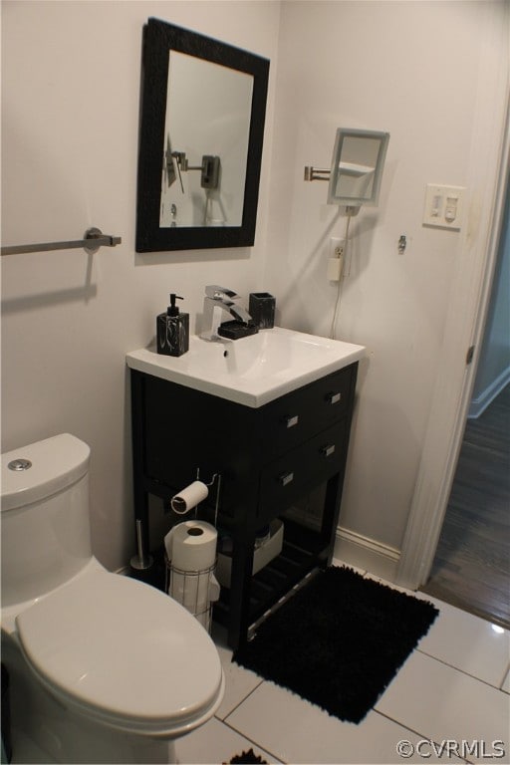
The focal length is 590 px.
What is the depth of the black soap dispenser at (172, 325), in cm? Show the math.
Endpoints: (173, 293), (172, 357)
Physical size ≈ 18.5 cm
Size in pixels = √((173 − 172)² + (357 − 293)²) = 64 px
Depth = focal length × physical size ÷ size in pixels = 590 × 18.5 ÷ 64 = 170.5 cm
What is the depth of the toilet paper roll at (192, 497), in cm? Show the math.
Endpoints: (172, 510), (207, 485)
Physical size ≈ 11.3 cm
Size in pixels = √((207 − 172)² + (510 − 485)²) = 43 px
Depth = focal length × physical size ÷ size in pixels = 590 × 11.3 ÷ 43 = 155.0 cm
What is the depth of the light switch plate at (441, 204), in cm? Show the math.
Endpoints: (445, 184), (441, 229)
Physical size ≈ 13.4 cm
Size in pixels = √((445 − 441)² + (229 − 184)²) = 45 px
Depth = focal length × physical size ÷ size in pixels = 590 × 13.4 ÷ 45 = 175.7 cm
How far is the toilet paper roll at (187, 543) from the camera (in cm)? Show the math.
Endpoints: (164, 546), (217, 546)
Physical size ≈ 14.7 cm
Size in pixels = 217 − 164 = 53 px
Depth = focal length × physical size ÷ size in pixels = 590 × 14.7 ÷ 53 = 163.6 cm
